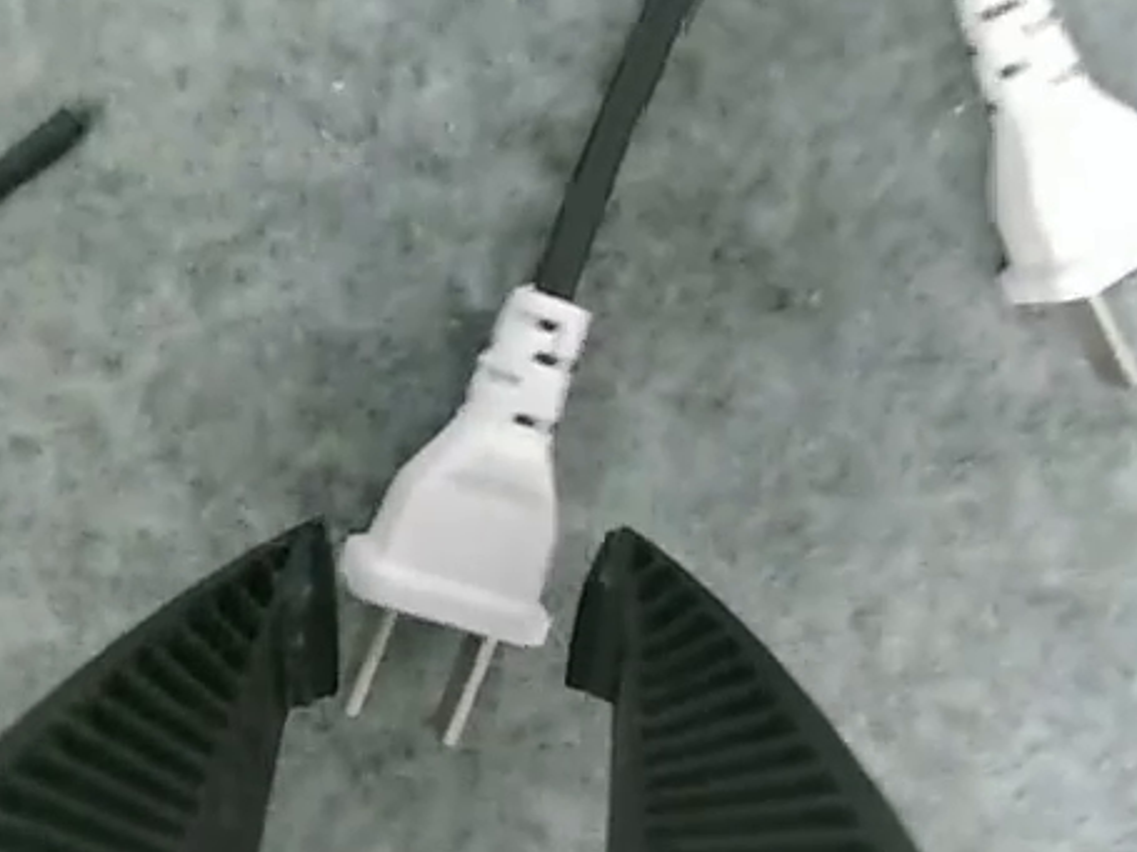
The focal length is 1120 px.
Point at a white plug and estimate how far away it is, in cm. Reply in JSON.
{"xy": [458, 545], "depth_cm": 12.6}
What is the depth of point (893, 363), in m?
0.15
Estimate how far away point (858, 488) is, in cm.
15.0
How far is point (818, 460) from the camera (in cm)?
14.9
